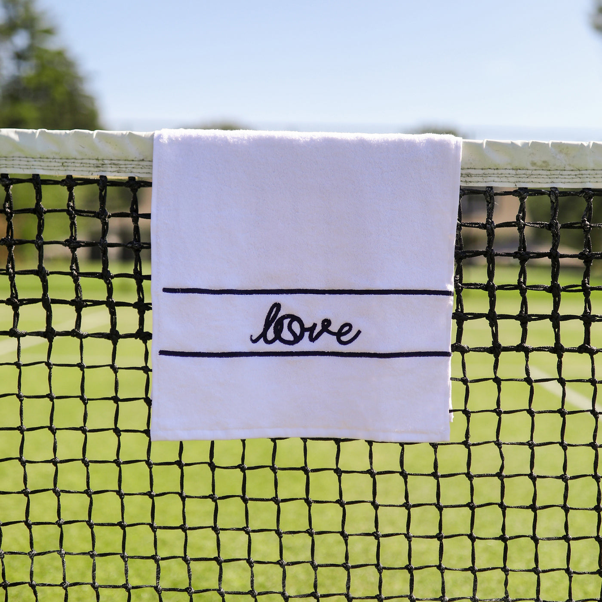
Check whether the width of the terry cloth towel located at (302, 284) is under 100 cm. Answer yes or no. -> Yes.
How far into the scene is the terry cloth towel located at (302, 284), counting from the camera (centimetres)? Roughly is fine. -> It's 122 cm away.
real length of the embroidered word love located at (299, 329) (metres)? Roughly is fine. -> Roughly 0.14 m.
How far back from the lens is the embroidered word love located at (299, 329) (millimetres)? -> The embroidered word love located at (299, 329) sits about 1227 mm away.
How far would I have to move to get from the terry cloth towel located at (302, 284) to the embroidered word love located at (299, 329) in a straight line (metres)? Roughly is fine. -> It comes to 0.06 m.
